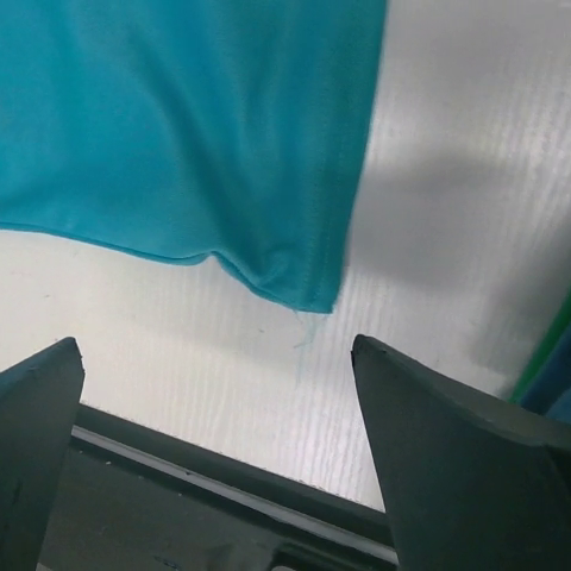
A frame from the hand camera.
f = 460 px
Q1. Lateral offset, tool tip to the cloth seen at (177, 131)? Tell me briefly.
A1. Something like 17 mm left.

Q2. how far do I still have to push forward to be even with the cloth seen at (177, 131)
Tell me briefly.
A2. 109 mm from the fingertips.

